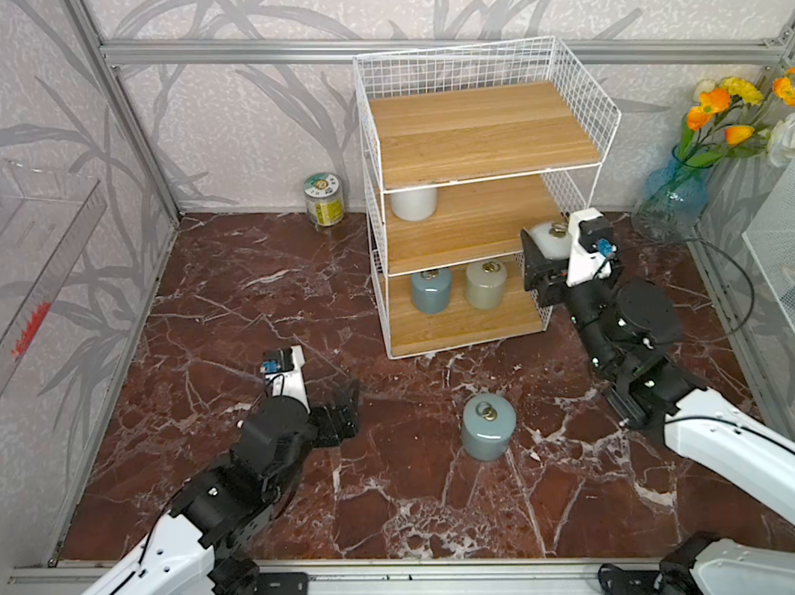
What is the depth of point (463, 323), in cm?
103.6
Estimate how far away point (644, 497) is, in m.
0.85
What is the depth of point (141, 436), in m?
0.91
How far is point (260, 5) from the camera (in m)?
0.92
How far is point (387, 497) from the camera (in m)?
0.85
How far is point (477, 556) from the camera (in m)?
0.79
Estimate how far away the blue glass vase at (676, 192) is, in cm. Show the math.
Edge pixels: (649, 178), (703, 205)
True size ≈ 11.6 cm
Apparent size = √((703 − 649)² + (205 − 178)²) = 60 px
Focal length ≈ 550 px
Depth = focal length × true size / apparent size = 550 × 11.6 / 60 = 106.3 cm
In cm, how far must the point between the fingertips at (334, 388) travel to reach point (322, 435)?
10.2
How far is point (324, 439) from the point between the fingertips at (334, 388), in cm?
10.3
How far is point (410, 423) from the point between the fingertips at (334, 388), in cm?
17.7
